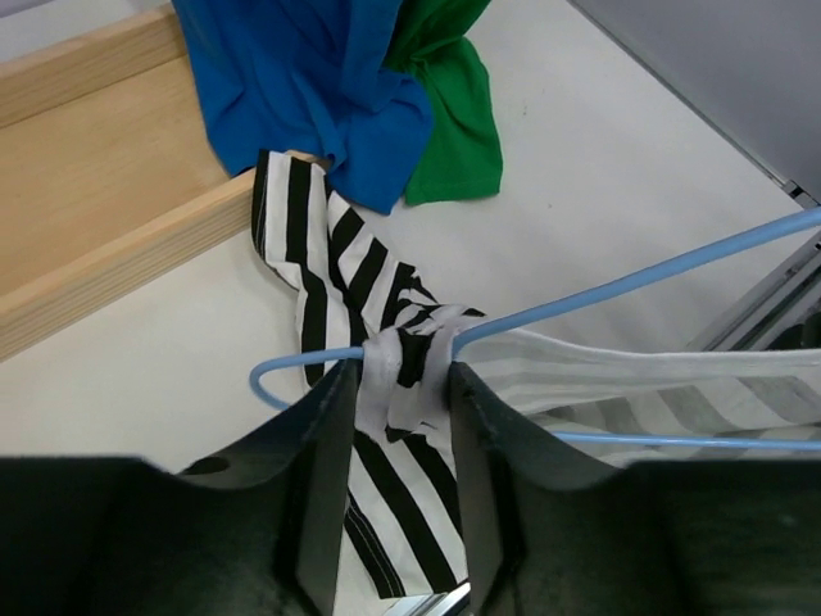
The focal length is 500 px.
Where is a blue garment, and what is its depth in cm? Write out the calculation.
Pixel: (289, 73)
Edge pixels: (202, 107), (430, 107)
Span in pixels = 430 - 202 = 228 px
Real span ~ 22.5 cm
Distance from the camera = focal length * real span / span in pixels = 500 * 22.5 / 228 = 49.3 cm
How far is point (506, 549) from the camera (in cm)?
7.1
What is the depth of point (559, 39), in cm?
61.0
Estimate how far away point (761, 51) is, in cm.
56.2
